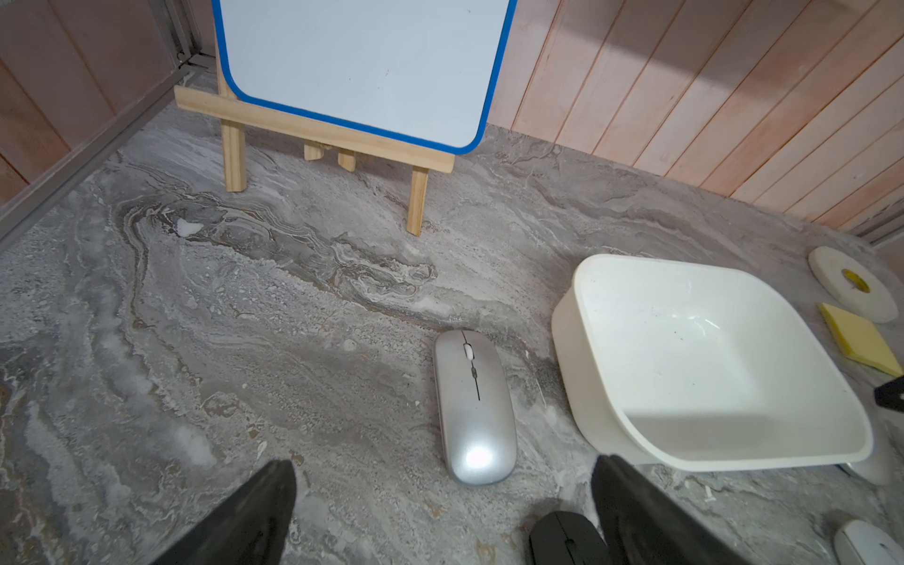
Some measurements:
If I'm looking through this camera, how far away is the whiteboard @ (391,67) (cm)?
Maybe 24.5 cm.
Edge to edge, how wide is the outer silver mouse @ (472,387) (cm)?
I'd estimate 5.3 cm.
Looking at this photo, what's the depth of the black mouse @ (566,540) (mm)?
202 mm or so.
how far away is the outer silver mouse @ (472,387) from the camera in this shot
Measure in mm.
Looks like 235 mm.
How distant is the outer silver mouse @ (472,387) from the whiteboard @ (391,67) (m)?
Somewhere around 0.237 m.
